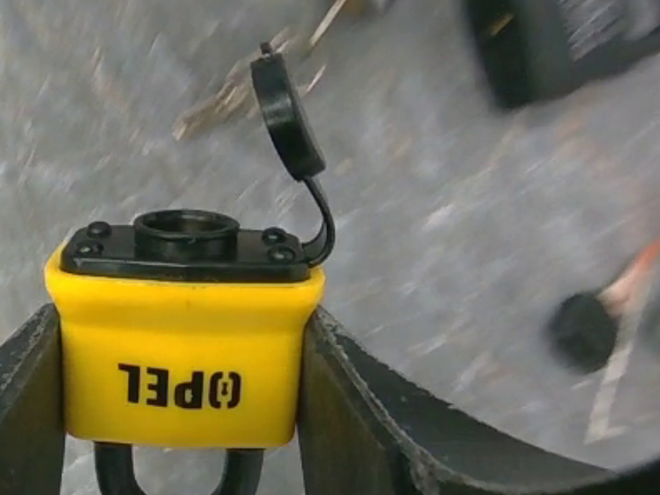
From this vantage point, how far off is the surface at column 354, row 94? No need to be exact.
around 26 cm
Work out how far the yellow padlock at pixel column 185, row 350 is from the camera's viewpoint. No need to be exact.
around 12 cm
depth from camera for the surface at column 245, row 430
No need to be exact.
around 13 cm
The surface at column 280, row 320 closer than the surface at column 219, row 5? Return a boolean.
true
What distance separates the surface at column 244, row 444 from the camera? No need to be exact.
around 13 cm
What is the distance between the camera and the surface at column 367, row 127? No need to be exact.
around 26 cm
